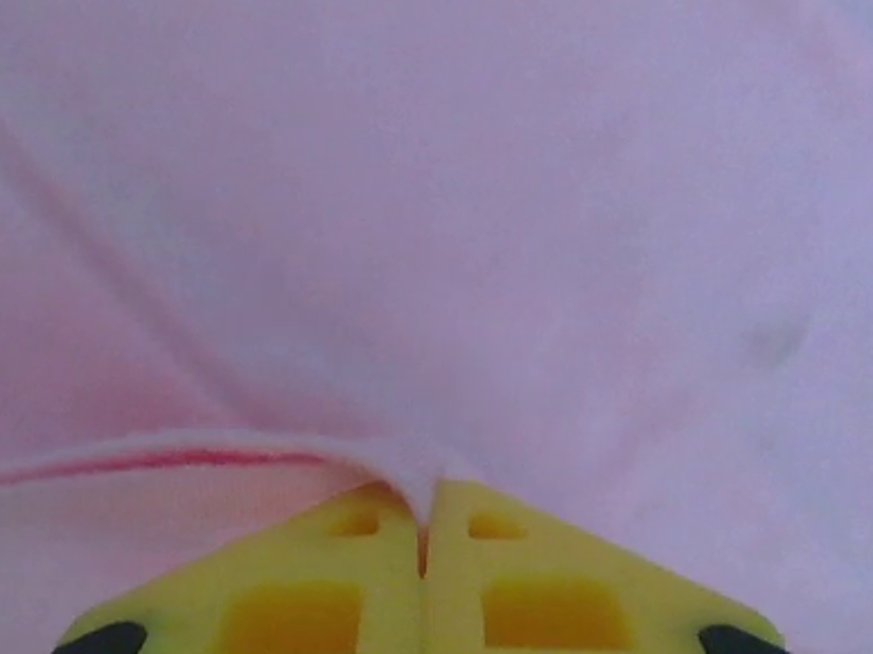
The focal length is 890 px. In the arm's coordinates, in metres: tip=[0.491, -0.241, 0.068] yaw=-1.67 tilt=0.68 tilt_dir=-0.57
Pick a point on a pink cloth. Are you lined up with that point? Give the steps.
Pink cloth: at (240, 93)
Spot straight below the gripper: (322, 474)
Gap right in the image: about -0.014 m
Gap up in the image: about 0.058 m
Image right, in the arm's axes = (cos(yaw), sin(yaw)) = (cos(-1.67), sin(-1.67)) = (-0.099, -0.995)
Image up, in the arm's axes = (-sin(yaw), cos(yaw)) = (0.995, -0.099)
Move = gap right * image right + gap up * image up = -0.014 * (-0.099, -0.995) + 0.058 * (0.995, -0.099) = (0.059, 0.008) m
Target = tip + move = (0.491, -0.241) + (0.059, 0.008) = (0.550, -0.233) m
Length of the move = sqrt(0.059^2 + 0.008^2) = 0.060 m
Lined up (within 0.02 m)? 0.060 >= 0.02, so no
